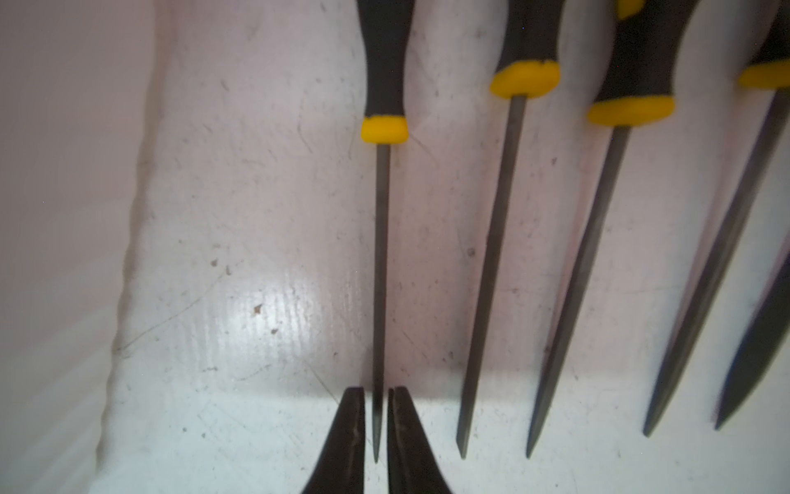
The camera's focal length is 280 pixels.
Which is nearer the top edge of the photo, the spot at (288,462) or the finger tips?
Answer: the finger tips
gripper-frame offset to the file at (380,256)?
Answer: left: 0.1 centimeters, up: 4.5 centimeters, forward: 1.7 centimeters
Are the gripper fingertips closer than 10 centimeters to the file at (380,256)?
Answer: yes
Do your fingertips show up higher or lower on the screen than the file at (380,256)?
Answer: lower
